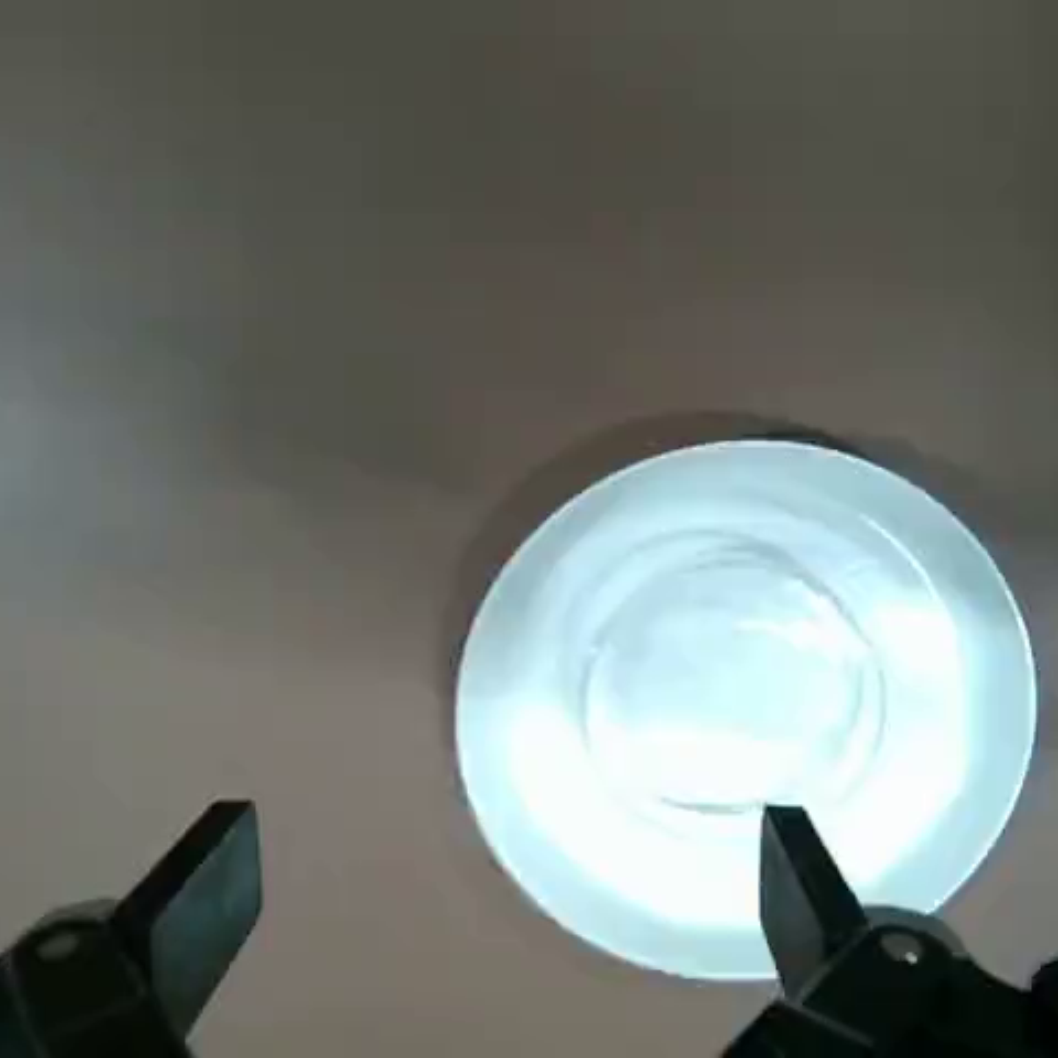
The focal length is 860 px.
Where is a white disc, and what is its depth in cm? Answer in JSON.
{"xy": [748, 627], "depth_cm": 28.1}
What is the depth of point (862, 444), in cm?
27.0
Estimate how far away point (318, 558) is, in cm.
28.3
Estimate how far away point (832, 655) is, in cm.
28.2
